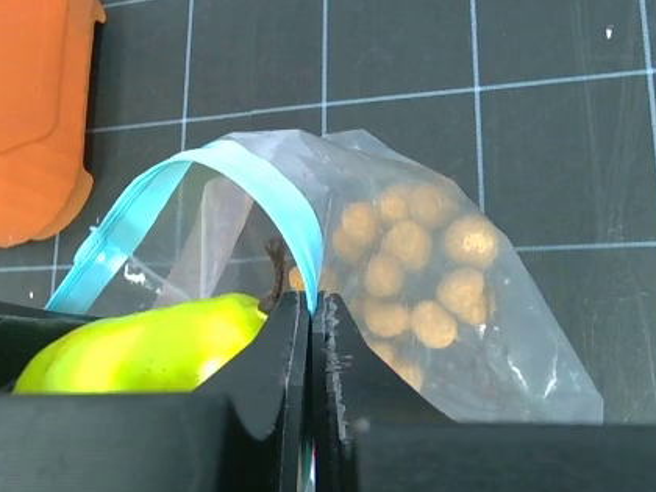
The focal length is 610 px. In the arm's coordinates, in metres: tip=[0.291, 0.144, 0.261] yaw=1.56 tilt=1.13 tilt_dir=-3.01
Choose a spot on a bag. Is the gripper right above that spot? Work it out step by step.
Bag: at (305, 185)
Going straight down, the gripper lands at: (435, 353)
Gap right in the image ≈ 0.003 m
Gap up in the image ≈ 0.027 m
Image right, in the arm's axes = (cos(yaw), sin(yaw)) = (cos(1.56), sin(1.56)) = (0.011, 1.000)
Image up, in the arm's axes = (-sin(yaw), cos(yaw)) = (-1.000, 0.011)
Move = gap right * image right + gap up * image up = 0.003 * (0.011, 1.000) + 0.027 * (-1.000, 0.011) = (-0.027, 0.003) m
Goal = tip + move = (0.291, 0.144) + (-0.027, 0.003) = (0.264, 0.147) m
Distance to move = sqrt((-0.027)^2 + 0.003^2) = 0.027 m
Lined up (within 0.02 m)? 0.027 >= 0.02, so no
